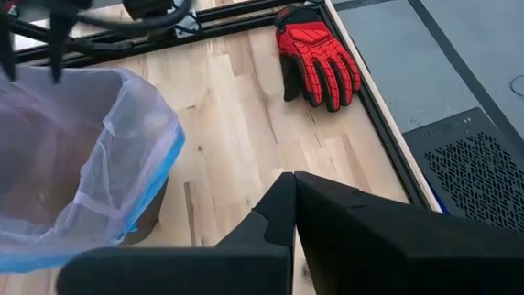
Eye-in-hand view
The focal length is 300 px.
the red glove @ (319, 51) real width = 138 mm
